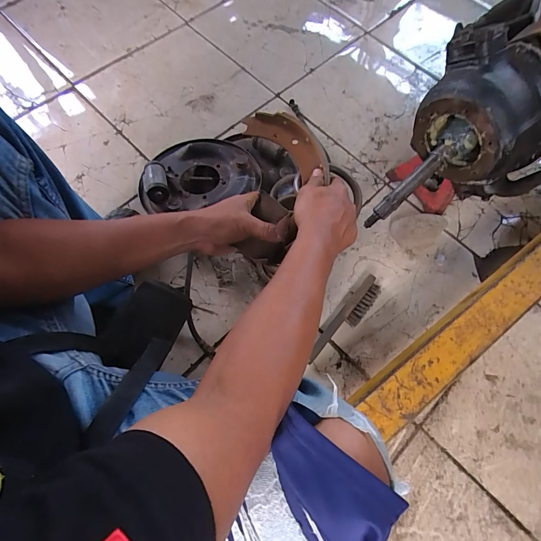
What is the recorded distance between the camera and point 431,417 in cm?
66.1

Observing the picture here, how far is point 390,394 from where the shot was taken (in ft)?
1.682

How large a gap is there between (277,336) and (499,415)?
25.99 inches

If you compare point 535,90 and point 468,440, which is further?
point 468,440

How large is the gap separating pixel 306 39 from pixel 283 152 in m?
0.464

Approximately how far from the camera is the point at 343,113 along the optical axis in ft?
2.975

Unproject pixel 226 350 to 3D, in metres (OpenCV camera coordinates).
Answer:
(-0.037, 0.066, 0.270)

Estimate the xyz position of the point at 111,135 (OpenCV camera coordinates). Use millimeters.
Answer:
(-406, -346, 830)

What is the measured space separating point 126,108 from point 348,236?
757 mm

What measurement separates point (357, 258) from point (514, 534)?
0.594 m

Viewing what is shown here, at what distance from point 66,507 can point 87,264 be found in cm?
26.2

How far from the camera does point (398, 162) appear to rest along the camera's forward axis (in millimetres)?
854

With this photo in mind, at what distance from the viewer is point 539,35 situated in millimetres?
515

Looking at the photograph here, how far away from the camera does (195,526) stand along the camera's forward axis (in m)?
0.163

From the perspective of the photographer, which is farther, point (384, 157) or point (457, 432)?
point (384, 157)

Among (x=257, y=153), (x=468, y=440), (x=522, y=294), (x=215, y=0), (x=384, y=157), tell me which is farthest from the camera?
(x=215, y=0)

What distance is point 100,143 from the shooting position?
81.6cm

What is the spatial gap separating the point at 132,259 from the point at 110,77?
761 millimetres

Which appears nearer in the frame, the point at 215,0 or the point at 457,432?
the point at 457,432

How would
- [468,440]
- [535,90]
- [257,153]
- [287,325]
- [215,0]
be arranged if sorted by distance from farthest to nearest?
[215,0] → [257,153] → [468,440] → [535,90] → [287,325]

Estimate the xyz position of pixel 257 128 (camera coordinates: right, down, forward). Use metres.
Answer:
(-0.019, -0.218, 0.499)

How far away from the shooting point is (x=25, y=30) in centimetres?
89.8

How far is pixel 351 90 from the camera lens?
0.934 m
